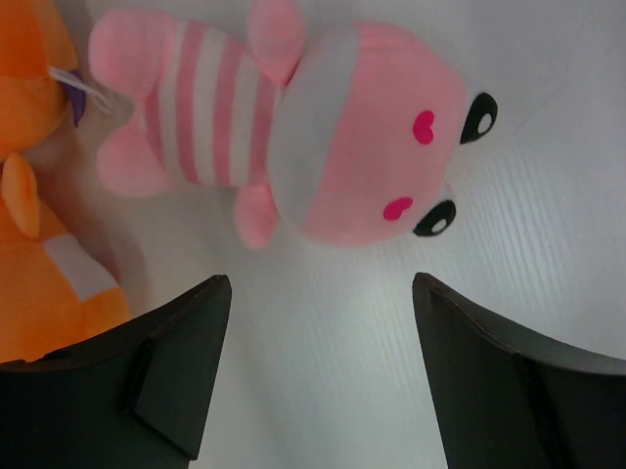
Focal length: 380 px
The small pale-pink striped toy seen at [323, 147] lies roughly 2.4 inches from the fingertips.
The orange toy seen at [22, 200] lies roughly 6.8 inches from the fingertips.
